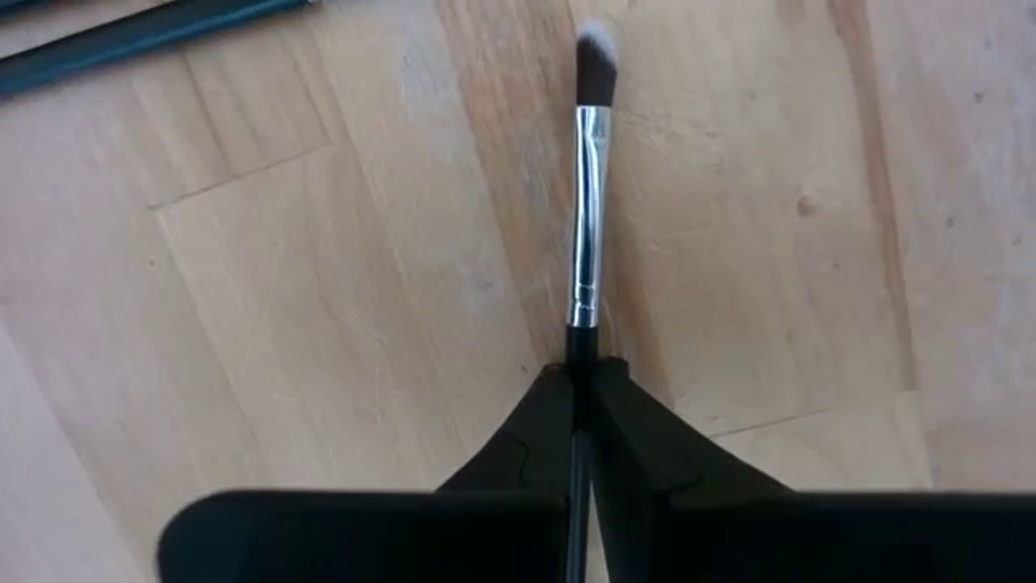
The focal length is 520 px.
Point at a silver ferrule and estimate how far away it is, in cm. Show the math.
Location: (591, 115)
Edges: (584, 328), (593, 108)
Apparent span = √((593 − 584)² + (328 − 108)²) = 220 px
True span ≈ 4.0 cm
Depth = focal length × true span ÷ apparent span = 520 × 4.0 ÷ 220 = 9.5 cm
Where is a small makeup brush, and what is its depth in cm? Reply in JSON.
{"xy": [594, 46], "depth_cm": 8.8}
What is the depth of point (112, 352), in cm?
10.6
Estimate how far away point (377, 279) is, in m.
0.101
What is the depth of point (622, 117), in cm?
9.1
